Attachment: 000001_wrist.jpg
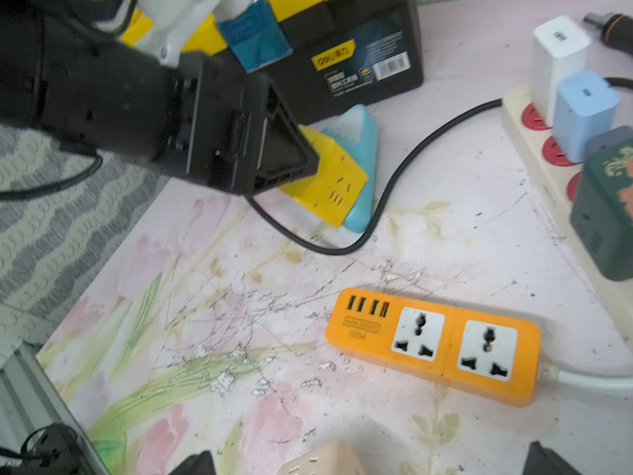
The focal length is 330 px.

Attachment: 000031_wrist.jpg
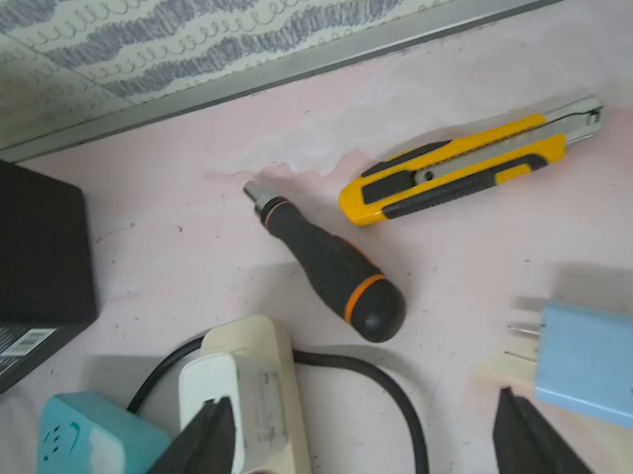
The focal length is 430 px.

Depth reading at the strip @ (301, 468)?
Approximately 0.233m.

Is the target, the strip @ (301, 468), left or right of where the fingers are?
Left.

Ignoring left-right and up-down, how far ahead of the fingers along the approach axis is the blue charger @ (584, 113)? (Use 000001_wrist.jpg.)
Approximately 0.193m.

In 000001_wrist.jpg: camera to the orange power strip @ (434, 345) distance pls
Approximately 0.241m.

